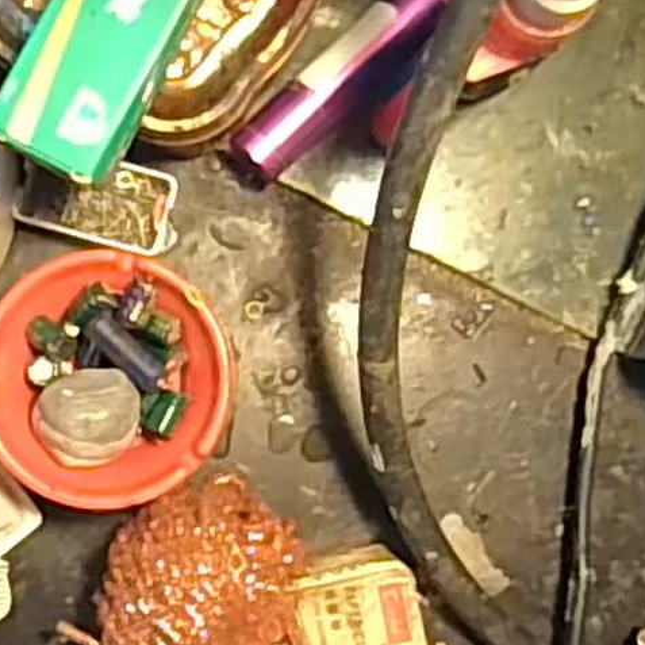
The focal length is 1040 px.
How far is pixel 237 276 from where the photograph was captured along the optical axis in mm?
369

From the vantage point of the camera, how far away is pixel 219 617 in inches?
12.11

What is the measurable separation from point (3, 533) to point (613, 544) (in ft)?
0.69

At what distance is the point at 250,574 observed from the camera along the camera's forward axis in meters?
0.32

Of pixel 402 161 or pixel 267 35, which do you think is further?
pixel 267 35

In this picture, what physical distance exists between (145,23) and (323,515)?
0.18m

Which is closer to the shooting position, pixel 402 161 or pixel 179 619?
pixel 402 161

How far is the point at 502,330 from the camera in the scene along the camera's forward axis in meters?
0.38

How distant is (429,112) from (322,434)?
0.14 meters

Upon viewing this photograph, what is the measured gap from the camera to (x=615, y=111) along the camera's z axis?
0.39 meters

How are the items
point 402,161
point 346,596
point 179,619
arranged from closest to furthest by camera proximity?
point 402,161 → point 179,619 → point 346,596

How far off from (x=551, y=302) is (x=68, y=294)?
0.17 metres

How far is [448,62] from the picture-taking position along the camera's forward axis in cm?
25.8

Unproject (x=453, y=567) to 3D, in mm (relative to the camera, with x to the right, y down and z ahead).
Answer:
(41, 78, 351)

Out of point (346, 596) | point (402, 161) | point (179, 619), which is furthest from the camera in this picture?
point (346, 596)

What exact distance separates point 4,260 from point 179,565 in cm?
12.2

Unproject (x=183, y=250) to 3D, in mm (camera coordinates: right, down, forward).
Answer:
(-50, -26, 366)

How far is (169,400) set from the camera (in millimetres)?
333

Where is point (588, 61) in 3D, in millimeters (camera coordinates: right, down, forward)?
(93, -94, 383)

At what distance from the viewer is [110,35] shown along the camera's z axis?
27.6cm

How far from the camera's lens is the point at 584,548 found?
1.212ft

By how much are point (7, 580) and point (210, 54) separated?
18.6 centimetres

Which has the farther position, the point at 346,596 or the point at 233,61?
the point at 346,596
